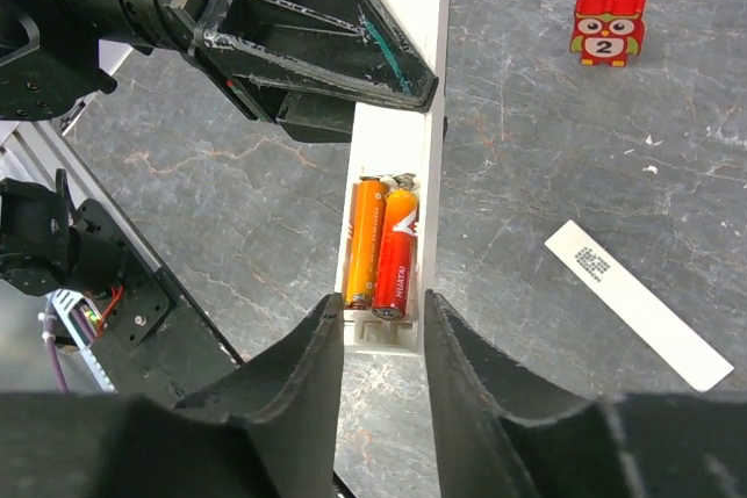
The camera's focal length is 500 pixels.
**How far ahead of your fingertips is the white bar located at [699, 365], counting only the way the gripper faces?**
7.2 cm

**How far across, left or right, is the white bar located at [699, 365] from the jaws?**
21.8 cm to the right

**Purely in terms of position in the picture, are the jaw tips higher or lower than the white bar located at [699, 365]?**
higher

